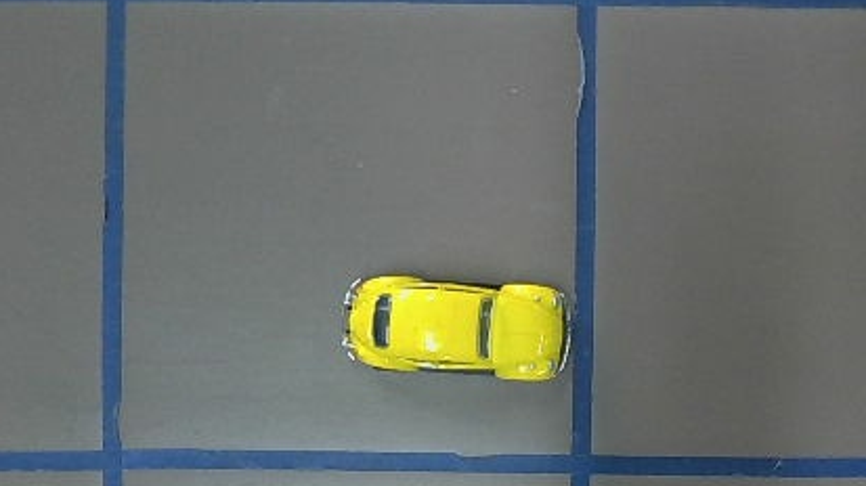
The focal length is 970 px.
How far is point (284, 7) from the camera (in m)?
0.492
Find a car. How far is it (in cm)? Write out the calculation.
Position in the image: (407, 325)
Opposite edges: (345, 319), (569, 335)
Size in the image = sqrt((569 - 345)**2 + (335 - 319)**2) = 225 px
Actual size ~ 11.1 cm
Distance from the camera = focal length * actual size / size in the image = 970 * 11.1 / 225 = 47.9 cm
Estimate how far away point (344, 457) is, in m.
0.497
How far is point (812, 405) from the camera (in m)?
0.495
